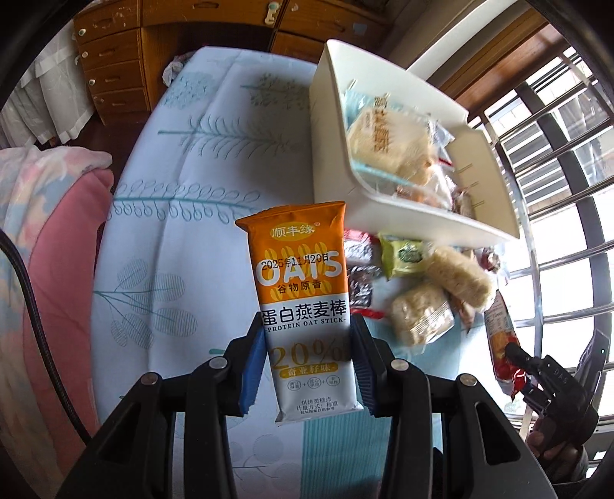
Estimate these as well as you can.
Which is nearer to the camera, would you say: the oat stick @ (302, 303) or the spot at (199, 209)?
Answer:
oat stick @ (302, 303)
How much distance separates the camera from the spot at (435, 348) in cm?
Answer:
24.5
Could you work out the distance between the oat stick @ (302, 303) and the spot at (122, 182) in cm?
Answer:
21.3
